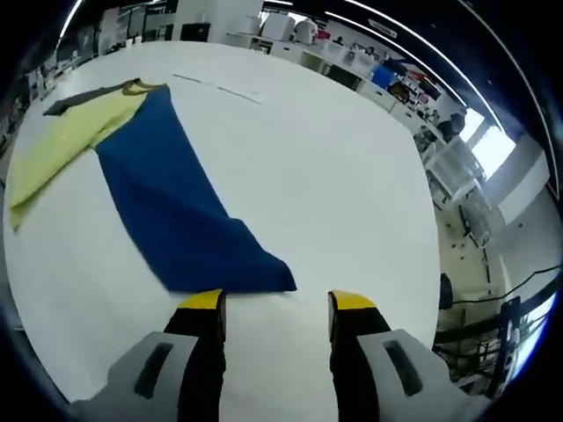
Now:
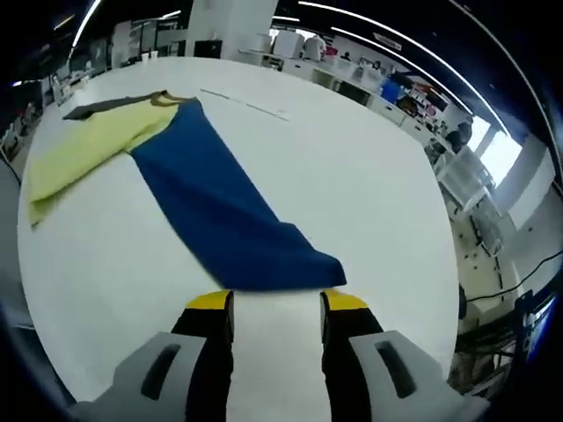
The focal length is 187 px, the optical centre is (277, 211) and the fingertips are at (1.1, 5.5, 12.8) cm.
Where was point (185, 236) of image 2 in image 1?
[137, 238]
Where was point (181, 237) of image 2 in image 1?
[134, 240]
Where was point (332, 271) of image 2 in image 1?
[281, 275]
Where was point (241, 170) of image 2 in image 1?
[197, 162]
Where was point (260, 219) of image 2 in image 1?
[209, 216]
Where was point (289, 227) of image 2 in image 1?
[237, 223]
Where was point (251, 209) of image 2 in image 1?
[200, 205]
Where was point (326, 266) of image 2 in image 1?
[274, 270]
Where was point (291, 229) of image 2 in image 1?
[239, 225]
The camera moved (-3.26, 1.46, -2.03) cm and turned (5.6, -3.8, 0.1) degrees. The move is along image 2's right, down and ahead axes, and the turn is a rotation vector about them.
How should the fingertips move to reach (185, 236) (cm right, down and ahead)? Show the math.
In image 1: (137, 238)
Lens distortion: too large to triangulate
Depth ≈ 15.8 cm
Right of the camera ≈ -8.6 cm
Down from the camera ≈ 2.3 cm
Offset = (right, down, depth) − fingertips = (-8.6, 2.3, 15.8) − (1.1, 5.5, 12.8) = (-9.7, -3.2, 3.0) cm
Is that point where the fingertips would close? no
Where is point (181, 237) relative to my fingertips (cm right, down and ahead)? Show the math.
In image 1: (134, 240)
Lens distortion: too large to triangulate
Depth ≈ 15.6 cm
Right of the camera ≈ -8.9 cm
Down from the camera ≈ 2.4 cm
Offset = (right, down, depth) − fingertips = (-8.9, 2.4, 15.6) − (1.1, 5.5, 12.8) = (-10.0, -3.1, 2.8) cm
Is that point where the fingertips would close? no
